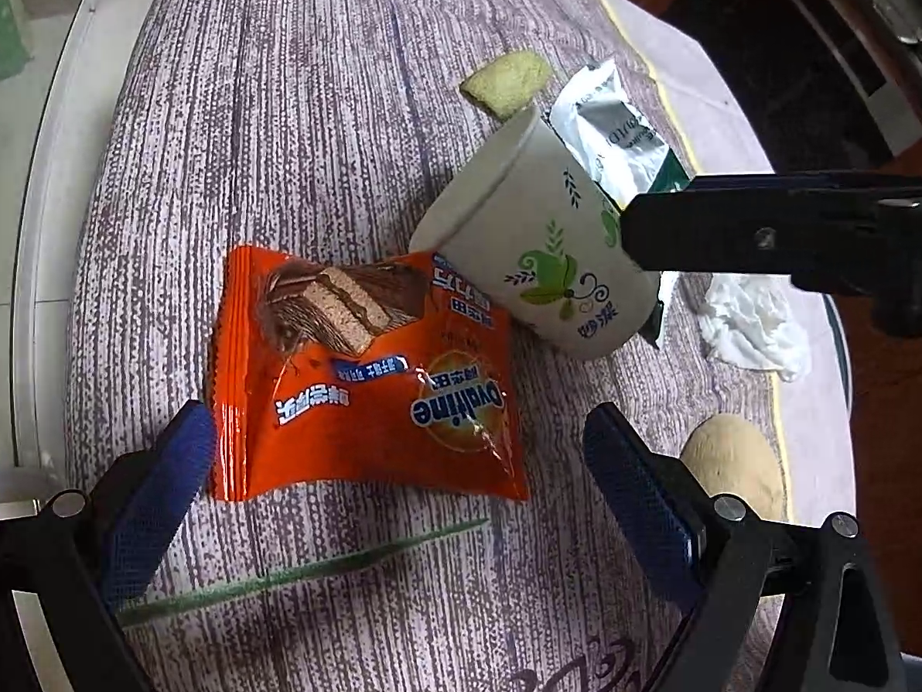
**Would it be a mistake to describe the orange Ovaltine wrapper as being to the left of the white paper cup in this photo? Return JSON.**
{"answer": "no"}

**Using pixel coordinates with the origin at the top-left corner, does the white paper cup have a larger x value than the orange Ovaltine wrapper? Return JSON.**
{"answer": "yes"}

